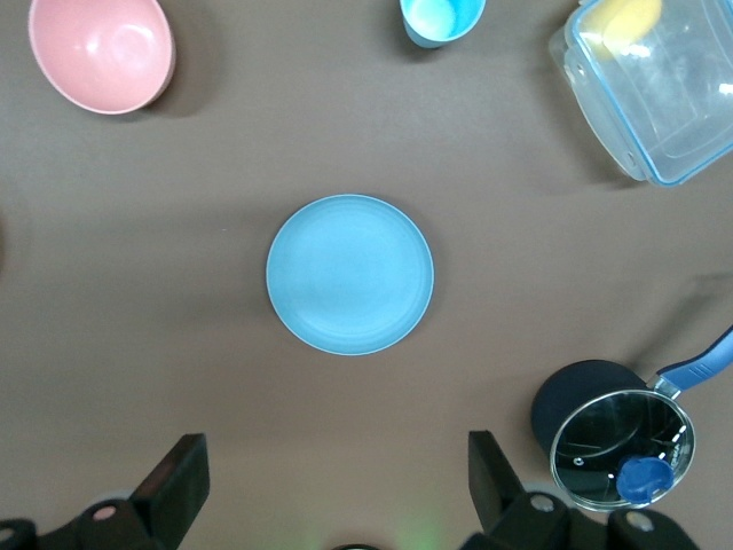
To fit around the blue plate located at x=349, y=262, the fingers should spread 20 cm.
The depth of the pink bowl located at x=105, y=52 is 48 cm.
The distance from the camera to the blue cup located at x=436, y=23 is 47 cm.
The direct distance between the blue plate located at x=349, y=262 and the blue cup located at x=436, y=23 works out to 28 cm.
